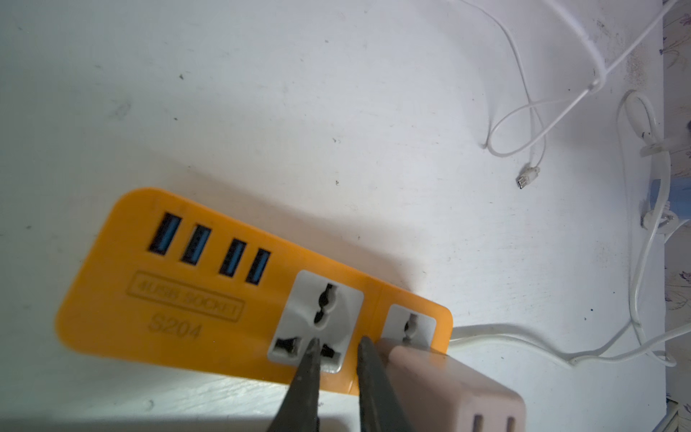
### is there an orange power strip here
yep

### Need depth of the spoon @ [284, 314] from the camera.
not in view

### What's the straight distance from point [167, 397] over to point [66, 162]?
97mm

